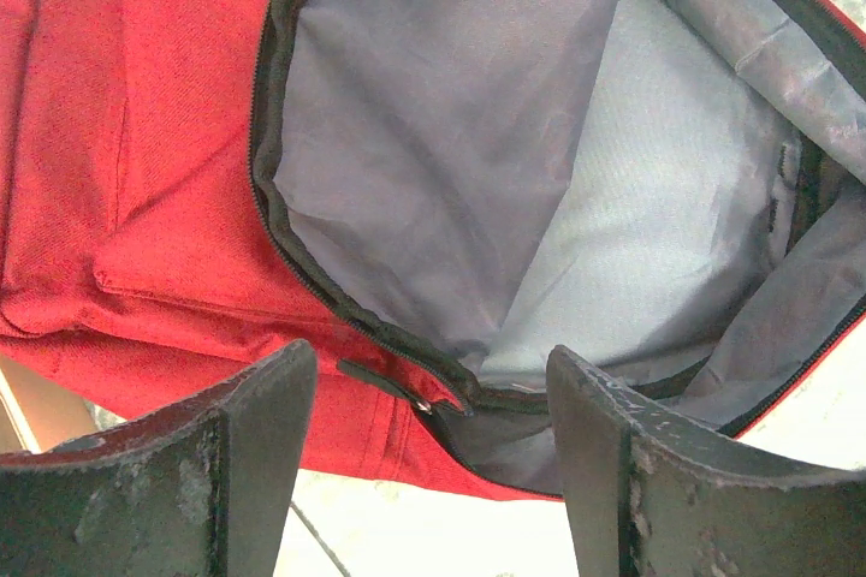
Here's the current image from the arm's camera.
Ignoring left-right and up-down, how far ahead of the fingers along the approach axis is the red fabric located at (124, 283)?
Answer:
~7.2 centimetres
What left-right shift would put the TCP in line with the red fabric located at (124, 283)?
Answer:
14.6 centimetres left
